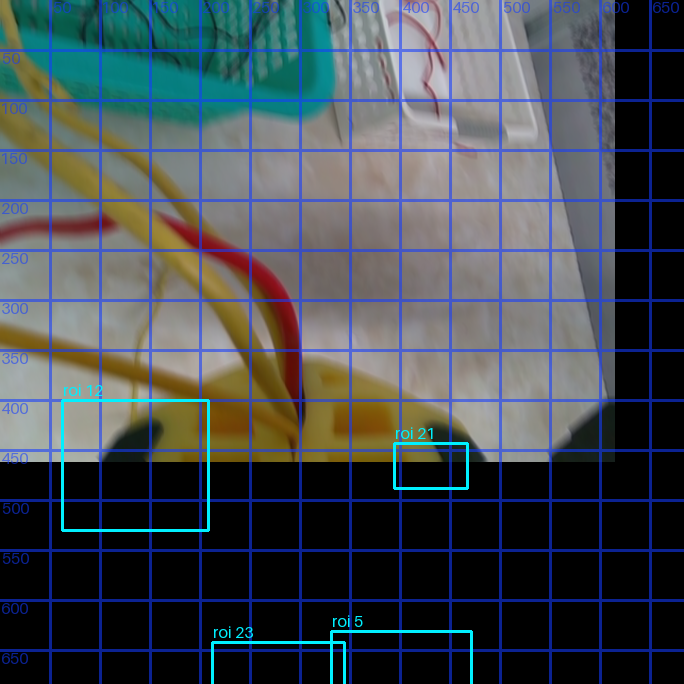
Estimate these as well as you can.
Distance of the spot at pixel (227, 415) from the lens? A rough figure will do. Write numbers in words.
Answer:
Seventy millimetres.
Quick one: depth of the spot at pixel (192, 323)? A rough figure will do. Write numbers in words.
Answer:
Two hundred seventy millimetres.
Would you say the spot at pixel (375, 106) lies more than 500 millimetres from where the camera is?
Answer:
No.
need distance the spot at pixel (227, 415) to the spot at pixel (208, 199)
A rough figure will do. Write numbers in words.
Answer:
Two hundred thirty-nine millimetres.
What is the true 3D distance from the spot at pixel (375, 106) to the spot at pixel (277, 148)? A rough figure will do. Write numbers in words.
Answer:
Eighty-six millimetres.
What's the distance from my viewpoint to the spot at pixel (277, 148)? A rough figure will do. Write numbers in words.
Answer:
Three hundred forty millimetres.
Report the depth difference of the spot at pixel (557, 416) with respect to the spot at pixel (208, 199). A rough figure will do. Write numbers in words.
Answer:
Two hundred millimetres.
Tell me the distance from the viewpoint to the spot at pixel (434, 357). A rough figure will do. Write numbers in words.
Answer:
Three hundred ninety-seven millimetres.
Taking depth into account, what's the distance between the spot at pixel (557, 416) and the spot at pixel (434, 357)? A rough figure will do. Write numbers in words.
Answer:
Two hundred twenty-one millimetres.
